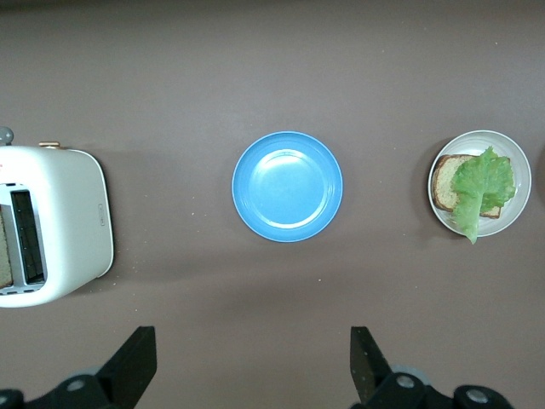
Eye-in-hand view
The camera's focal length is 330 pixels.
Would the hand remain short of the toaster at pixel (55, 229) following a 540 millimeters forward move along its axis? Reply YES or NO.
NO
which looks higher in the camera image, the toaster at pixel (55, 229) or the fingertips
the toaster at pixel (55, 229)
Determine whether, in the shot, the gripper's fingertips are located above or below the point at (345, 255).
below
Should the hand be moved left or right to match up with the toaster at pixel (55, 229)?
left
